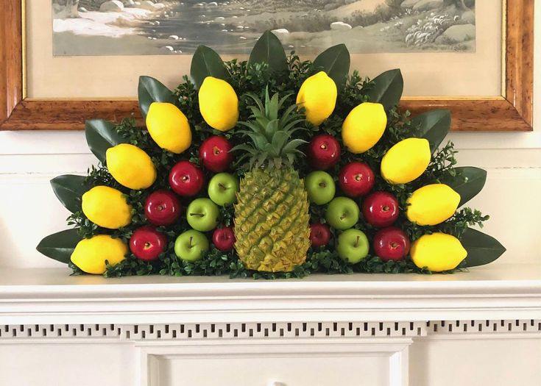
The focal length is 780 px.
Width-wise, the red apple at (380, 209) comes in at 5.6 cm.
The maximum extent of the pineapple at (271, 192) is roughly 26.7 cm.
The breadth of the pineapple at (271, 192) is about 10.0 cm.
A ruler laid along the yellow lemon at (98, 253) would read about 8.9 cm.
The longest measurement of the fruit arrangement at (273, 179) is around 67.8 cm.
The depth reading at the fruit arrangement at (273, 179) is 114.5 cm.
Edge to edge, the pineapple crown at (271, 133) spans 11.0 cm.
